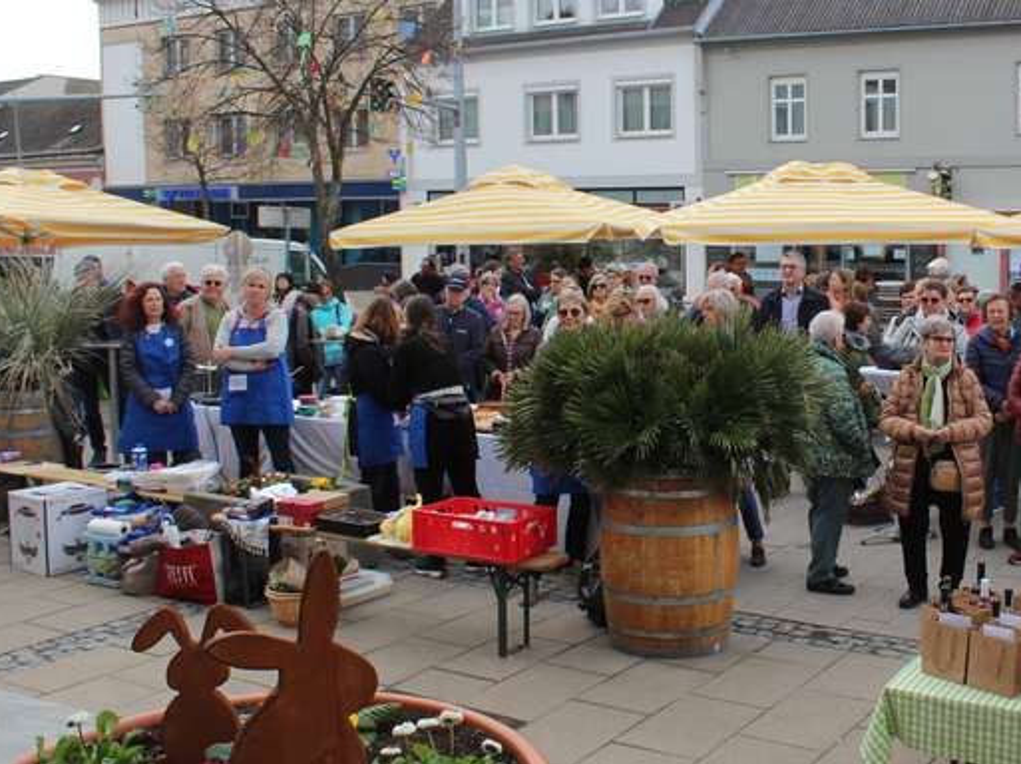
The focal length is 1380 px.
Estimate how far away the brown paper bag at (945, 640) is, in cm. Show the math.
Opposite edges: (945, 611), (945, 680)
Physical size: about 23.6 cm
Size in the image = 680 - 611 = 69 px
Distance from the camera = focal length * physical size / size in the image = 1380 * 23.6 / 69 = 472.0 cm
